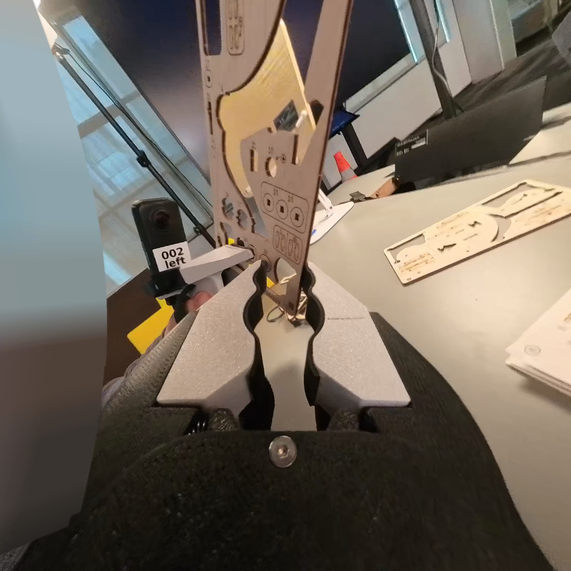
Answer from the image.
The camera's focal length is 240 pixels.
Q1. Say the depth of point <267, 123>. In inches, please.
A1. 4.4 in

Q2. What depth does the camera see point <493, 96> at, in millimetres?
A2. 2830 mm

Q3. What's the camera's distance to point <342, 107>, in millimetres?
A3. 1594 mm

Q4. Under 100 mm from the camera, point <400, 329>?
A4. No

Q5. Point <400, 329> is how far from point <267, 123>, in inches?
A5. 7.7 in

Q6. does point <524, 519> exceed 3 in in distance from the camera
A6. Yes

